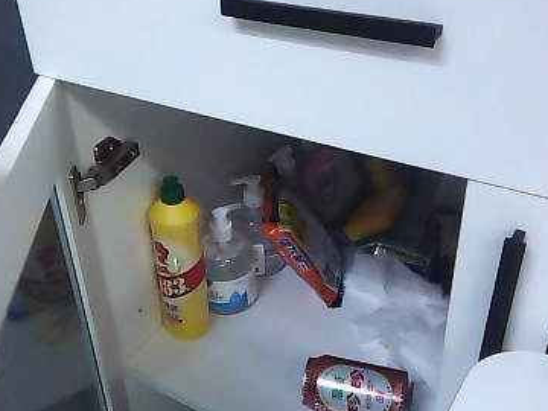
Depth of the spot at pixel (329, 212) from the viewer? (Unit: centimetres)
101.9
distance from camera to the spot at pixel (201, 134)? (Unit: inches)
34.0
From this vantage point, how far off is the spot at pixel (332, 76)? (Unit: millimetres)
468
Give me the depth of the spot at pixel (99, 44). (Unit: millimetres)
563
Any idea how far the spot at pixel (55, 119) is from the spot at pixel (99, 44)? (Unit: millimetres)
106
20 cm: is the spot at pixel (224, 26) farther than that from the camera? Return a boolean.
True
